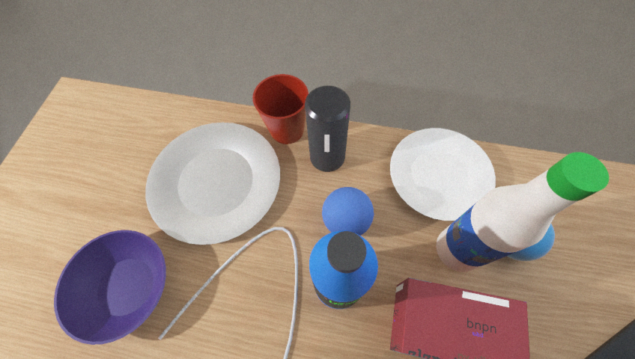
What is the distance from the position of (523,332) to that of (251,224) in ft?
1.081

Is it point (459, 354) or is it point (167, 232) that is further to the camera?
point (167, 232)

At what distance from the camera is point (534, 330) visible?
0.386 metres

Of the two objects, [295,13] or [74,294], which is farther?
[295,13]

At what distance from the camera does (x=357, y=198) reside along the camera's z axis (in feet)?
1.294

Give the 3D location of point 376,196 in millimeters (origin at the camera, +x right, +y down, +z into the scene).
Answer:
(84, 24, 464)

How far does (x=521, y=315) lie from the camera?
0.330m

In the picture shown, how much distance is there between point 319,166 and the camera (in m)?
0.468

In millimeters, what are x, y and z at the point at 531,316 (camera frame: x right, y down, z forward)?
(259, 166, 392)

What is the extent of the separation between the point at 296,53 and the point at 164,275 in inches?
51.72

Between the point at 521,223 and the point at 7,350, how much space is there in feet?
1.919

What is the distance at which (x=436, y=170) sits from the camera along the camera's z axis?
474 mm

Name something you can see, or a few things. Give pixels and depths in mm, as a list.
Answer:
- bowl (109,287): 416 mm
- ball (347,211): 387 mm
- plate (213,183): 475 mm
- box (457,323): 329 mm

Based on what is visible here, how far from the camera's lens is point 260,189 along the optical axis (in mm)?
462

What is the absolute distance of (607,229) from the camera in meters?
0.434

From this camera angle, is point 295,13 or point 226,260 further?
point 295,13

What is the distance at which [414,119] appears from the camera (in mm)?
1327

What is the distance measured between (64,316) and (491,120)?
4.683 ft
